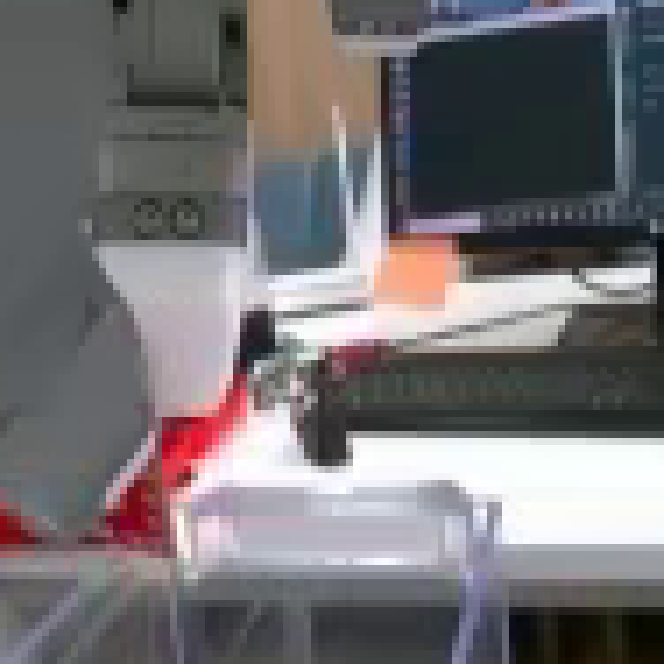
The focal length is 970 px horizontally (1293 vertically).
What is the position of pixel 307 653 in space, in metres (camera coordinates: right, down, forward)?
(-0.008, 0.074, 0.305)

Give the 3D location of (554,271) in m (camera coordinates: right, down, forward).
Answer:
(0.292, -0.061, 1.280)

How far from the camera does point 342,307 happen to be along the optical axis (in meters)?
1.290

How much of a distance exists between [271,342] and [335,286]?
0.312 metres

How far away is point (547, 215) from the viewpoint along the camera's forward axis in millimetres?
945

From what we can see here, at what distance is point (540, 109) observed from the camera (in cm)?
94.4

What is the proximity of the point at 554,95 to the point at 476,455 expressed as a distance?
0.338 m

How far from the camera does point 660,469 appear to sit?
26.34 inches

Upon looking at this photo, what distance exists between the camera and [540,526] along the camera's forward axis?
0.611m

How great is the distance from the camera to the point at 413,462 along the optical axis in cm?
74.0

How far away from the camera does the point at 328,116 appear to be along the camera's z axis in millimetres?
2670

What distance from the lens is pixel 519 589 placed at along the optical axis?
60.6cm

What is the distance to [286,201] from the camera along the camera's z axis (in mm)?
2419

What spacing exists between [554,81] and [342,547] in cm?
72.0

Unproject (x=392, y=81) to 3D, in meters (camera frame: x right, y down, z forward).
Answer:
(0.063, -0.199, 1.004)

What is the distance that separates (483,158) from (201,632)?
2.338 feet
